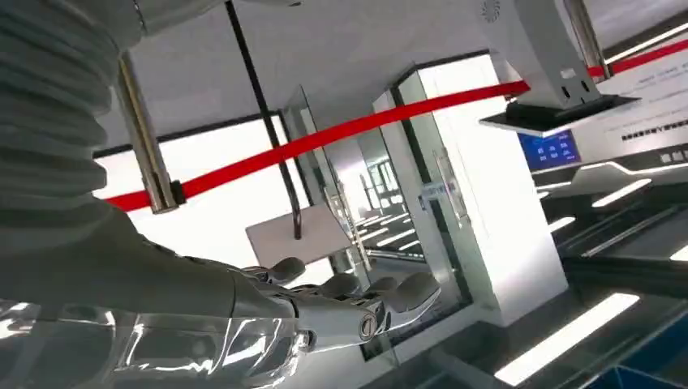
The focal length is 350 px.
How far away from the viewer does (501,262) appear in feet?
11.398

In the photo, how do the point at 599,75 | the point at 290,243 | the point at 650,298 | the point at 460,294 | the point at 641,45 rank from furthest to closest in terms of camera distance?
the point at 641,45, the point at 460,294, the point at 650,298, the point at 599,75, the point at 290,243

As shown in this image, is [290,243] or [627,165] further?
[627,165]

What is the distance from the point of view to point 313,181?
3.472 metres

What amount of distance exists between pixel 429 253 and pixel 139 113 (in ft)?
12.755

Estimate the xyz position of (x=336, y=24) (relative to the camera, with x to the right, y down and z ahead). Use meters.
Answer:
(-0.050, -1.053, 2.129)

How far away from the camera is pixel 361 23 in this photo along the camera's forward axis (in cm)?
222.9

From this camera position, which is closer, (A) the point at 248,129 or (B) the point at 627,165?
(A) the point at 248,129

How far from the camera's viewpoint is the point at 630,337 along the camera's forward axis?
2.909 meters

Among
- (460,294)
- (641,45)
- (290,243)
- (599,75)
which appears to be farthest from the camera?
(641,45)

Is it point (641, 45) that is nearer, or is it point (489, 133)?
point (489, 133)

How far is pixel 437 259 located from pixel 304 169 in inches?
77.91

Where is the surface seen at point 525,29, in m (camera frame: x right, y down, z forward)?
(0.658, -0.612, 1.267)

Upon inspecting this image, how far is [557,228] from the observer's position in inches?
226.09

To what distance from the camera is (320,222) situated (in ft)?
4.068

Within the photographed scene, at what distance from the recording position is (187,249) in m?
3.041

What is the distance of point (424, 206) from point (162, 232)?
2746 mm

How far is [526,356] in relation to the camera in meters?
2.625

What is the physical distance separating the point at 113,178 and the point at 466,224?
3158mm

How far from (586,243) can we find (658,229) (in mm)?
960

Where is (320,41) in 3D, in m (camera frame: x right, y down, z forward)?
(-0.154, -1.015, 2.277)

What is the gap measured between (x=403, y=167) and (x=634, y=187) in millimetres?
4953

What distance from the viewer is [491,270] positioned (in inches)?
134.36
